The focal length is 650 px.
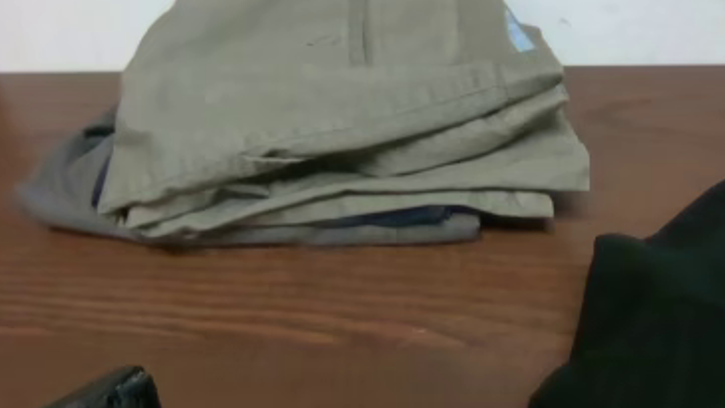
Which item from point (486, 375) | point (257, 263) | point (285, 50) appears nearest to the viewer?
point (486, 375)

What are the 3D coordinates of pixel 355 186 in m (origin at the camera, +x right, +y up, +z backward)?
(-0.003, 0.011, -0.382)

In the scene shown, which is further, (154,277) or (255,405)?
(154,277)

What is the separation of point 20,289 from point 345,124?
21.6cm

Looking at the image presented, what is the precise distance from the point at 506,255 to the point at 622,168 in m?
0.125

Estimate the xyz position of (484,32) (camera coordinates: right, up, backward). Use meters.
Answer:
(0.088, 0.122, -0.449)

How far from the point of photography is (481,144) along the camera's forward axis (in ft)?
1.233

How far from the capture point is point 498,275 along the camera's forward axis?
0.364 m

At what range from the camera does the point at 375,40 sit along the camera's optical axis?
45.9 cm

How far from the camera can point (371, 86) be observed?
37.9 cm

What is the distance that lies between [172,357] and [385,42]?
0.805 feet

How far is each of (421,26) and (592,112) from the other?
160 mm

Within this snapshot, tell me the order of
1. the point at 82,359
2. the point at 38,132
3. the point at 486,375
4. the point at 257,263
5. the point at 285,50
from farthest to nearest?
the point at 38,132 > the point at 285,50 > the point at 257,263 > the point at 82,359 > the point at 486,375

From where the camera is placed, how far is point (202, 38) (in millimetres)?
453

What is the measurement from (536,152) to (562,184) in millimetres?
28

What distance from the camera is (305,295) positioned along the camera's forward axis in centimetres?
37.5

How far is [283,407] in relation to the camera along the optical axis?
314 mm

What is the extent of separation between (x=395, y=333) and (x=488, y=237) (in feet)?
0.300

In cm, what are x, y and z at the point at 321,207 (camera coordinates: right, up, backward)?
(-2.2, -0.2, -38.8)

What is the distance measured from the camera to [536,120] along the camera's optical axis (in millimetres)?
377

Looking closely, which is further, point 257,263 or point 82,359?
point 257,263

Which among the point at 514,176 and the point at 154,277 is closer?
the point at 514,176

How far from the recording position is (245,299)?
0.379m
